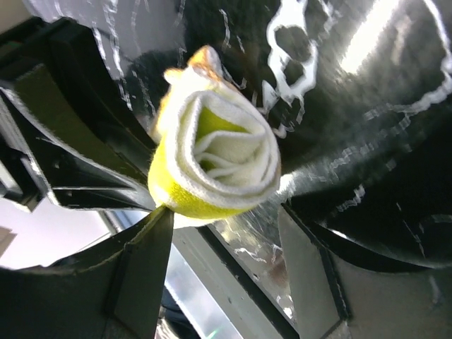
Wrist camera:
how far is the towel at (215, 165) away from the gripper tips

Roughly 39 mm.

